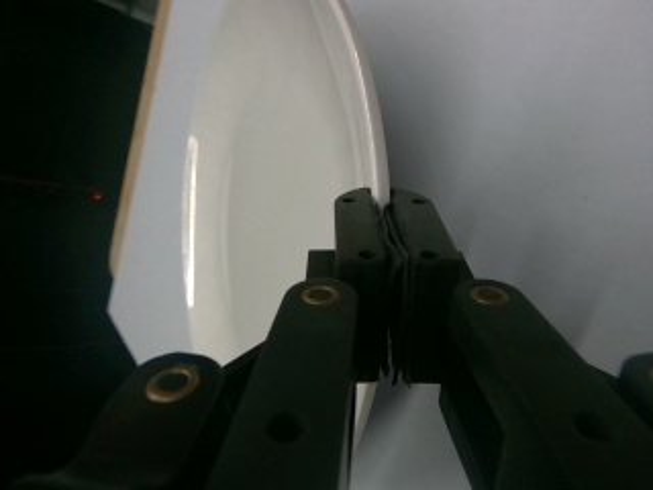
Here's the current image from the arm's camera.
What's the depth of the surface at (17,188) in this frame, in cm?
It's 151.6 centimetres away.
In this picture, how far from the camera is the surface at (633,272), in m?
Approximately 0.099 metres.
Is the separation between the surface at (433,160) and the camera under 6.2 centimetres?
nope
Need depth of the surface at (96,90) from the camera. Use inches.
Depth: 59.2 inches.
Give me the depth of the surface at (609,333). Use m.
The camera is 0.102 metres from the surface at (609,333).
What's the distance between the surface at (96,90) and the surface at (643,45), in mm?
About 1696 millimetres.
